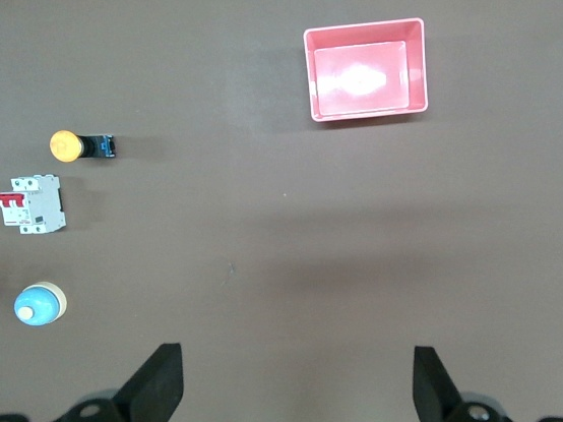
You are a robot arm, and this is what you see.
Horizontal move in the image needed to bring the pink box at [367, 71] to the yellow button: left.
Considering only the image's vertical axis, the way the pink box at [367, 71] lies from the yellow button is up.
